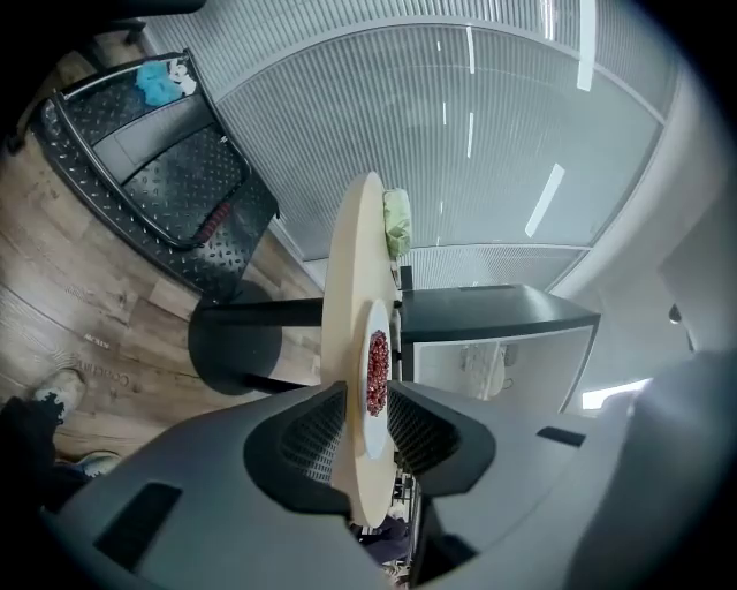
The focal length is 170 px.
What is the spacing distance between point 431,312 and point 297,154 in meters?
0.852

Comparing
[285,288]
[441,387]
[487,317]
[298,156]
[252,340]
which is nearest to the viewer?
[487,317]

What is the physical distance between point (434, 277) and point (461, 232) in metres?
0.429

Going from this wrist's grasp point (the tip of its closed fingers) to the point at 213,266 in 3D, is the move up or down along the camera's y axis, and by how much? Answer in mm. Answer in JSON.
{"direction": "up", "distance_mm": 166}

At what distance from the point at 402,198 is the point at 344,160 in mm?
469

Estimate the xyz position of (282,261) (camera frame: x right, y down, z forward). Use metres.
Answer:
(-0.546, -0.230, 1.041)

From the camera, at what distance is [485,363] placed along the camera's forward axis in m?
0.350

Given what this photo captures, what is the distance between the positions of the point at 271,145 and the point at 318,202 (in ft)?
1.190

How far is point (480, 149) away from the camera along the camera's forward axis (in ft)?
1.754

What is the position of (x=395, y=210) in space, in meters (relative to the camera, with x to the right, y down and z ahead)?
(0.068, -0.215, 0.403)

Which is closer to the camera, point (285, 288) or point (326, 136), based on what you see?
point (326, 136)

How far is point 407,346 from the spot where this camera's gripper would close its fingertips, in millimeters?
204

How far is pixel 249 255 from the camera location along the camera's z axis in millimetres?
681

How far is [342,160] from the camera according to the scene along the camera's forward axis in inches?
25.81

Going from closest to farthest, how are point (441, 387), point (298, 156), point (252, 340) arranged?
point (441, 387), point (298, 156), point (252, 340)

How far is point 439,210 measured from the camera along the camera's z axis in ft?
2.745

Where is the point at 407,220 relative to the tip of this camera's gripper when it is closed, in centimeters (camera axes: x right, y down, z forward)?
(8.7, -23.8, 28.7)

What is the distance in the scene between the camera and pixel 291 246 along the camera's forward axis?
1082 mm

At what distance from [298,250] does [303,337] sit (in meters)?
0.617

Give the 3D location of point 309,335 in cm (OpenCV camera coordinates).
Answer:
(-45.0, 30.0, 127.8)

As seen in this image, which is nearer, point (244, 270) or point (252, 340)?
point (244, 270)

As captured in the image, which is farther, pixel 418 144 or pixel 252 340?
pixel 252 340

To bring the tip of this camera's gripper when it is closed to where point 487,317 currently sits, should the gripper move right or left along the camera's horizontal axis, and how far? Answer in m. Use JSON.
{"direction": "right", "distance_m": 0.232}

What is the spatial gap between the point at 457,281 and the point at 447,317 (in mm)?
1150

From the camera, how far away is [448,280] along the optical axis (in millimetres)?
1314

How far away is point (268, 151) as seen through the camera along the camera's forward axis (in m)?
0.592

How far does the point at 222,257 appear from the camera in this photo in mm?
556
